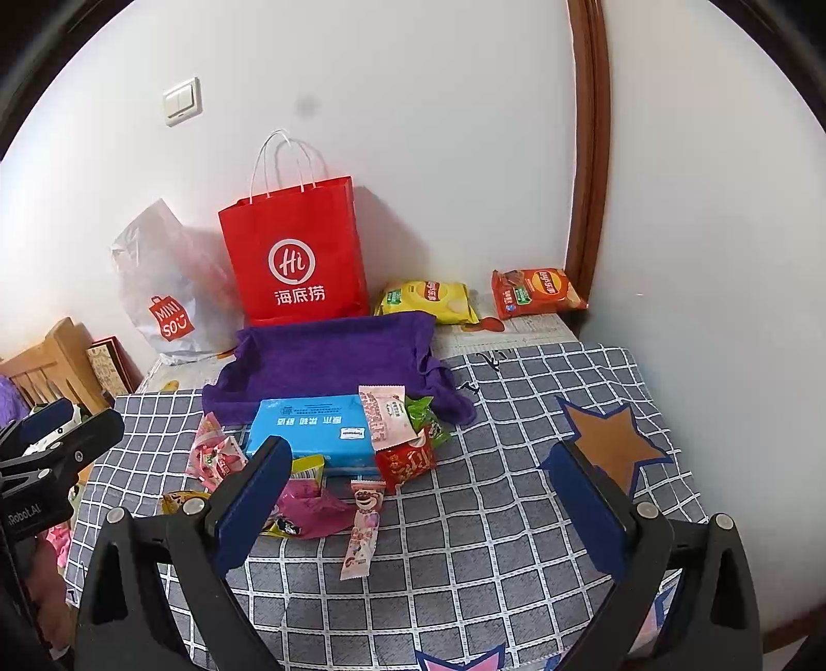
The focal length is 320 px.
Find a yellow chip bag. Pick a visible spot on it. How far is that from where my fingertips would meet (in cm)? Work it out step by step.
Where the fingertips would meet: at (422, 439), depth: about 12.9 cm
Yellow chip bag: at (445, 301), depth: about 59.3 cm
Forward = object depth - fingertip depth = 59.3 - 12.9 = 46.4 cm
Right of the fingertips: about 4.7 cm
Down from the fingertips: about -13.1 cm
Straight-line distance = sqrt(forward^2 + right^2 + down^2) = sqrt(46.4^2 + 4.7^2 + (-13.1)^2) = 48.4 cm
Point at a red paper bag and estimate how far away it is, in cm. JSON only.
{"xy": [294, 248], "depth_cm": 47.6}
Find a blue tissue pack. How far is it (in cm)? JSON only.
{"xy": [331, 427], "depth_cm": 33.3}
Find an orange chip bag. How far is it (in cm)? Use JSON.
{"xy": [537, 289], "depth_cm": 61.4}
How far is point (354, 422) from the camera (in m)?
0.339
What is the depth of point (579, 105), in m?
0.432
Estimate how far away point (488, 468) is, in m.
0.345
